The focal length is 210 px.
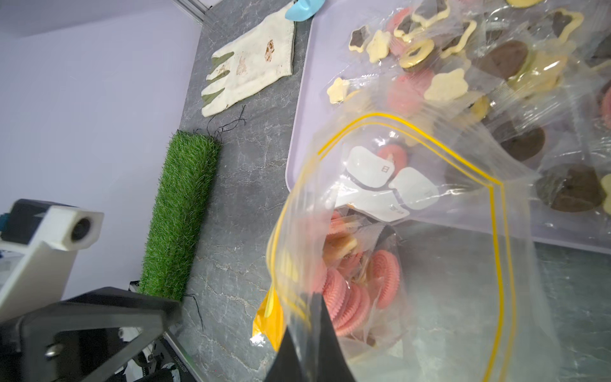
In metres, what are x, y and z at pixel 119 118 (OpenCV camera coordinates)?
(-0.442, -0.147, 0.503)

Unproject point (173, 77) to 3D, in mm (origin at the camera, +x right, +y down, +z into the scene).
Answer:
(-358, -272, 575)

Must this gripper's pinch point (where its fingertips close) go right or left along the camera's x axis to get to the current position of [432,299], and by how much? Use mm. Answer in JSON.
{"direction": "right", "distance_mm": 109}

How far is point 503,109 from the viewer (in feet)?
0.519

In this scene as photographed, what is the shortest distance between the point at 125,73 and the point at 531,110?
713 mm

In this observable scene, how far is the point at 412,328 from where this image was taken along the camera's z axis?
0.624 feet

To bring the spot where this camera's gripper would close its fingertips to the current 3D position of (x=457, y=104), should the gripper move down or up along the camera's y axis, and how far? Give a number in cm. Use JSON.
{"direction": "up", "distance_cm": 11.2}

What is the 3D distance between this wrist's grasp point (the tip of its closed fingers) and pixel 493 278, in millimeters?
161

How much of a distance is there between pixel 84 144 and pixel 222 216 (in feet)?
1.210

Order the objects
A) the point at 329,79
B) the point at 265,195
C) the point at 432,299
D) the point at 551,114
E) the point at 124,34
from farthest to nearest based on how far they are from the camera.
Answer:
the point at 124,34 > the point at 265,195 > the point at 329,79 > the point at 432,299 > the point at 551,114

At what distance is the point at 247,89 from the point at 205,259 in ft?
0.976

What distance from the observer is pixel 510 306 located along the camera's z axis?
0.516 feet

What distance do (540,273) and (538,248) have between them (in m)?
0.016

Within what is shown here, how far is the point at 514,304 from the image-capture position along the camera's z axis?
0.512 ft

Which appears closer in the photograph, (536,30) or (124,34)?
(536,30)

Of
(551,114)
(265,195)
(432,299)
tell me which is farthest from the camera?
(265,195)

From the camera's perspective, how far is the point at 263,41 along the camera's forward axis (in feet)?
1.253

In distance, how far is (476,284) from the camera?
170 mm

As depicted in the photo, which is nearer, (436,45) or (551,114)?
(551,114)

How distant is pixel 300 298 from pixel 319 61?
0.301m

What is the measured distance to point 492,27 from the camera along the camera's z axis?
0.572 ft

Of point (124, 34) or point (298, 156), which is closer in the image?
point (298, 156)

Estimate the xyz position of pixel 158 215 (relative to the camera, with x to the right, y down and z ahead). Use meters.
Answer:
(-0.303, 0.056, 0.438)

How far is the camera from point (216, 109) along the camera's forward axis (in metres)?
0.441

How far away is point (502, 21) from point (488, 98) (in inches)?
2.54

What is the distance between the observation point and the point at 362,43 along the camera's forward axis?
264 mm

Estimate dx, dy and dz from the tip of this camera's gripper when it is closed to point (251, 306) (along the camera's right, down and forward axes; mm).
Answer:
(-79, 111, 210)
